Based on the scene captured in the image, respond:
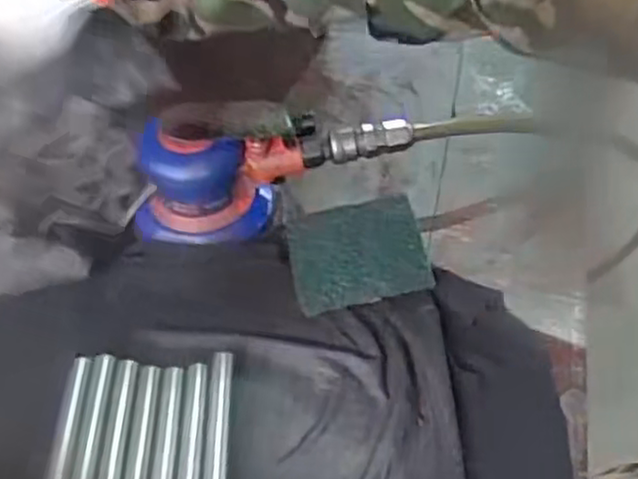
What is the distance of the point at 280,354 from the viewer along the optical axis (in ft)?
1.417

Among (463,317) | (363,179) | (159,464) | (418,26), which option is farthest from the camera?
(363,179)

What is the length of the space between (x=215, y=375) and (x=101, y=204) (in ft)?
0.496

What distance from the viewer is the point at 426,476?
1.244 ft

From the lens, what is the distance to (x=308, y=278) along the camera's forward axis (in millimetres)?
452

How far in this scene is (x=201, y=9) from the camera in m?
0.368

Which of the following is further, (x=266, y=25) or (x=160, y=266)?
(x=160, y=266)

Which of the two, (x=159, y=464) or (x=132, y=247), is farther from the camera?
(x=132, y=247)

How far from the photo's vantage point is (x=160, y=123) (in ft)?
1.398

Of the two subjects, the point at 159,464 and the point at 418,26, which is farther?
the point at 159,464

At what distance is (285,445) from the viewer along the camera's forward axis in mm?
403

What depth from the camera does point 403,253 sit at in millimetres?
453

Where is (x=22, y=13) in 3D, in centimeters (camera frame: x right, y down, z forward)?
(-17.5, -13.3, 41.1)

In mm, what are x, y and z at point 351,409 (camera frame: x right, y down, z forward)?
(19, 99, 410)

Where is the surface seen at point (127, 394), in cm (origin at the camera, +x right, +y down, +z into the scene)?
(-11.4, 9.2, 41.7)

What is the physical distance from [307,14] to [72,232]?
0.737ft

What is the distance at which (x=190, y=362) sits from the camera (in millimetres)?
433

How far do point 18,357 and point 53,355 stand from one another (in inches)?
0.84

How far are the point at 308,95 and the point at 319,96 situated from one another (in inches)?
0.40

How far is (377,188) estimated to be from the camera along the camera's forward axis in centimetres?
51.9

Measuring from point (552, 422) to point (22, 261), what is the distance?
0.331 metres

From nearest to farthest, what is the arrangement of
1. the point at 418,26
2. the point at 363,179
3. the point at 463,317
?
the point at 418,26 → the point at 463,317 → the point at 363,179

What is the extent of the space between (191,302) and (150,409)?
0.241ft
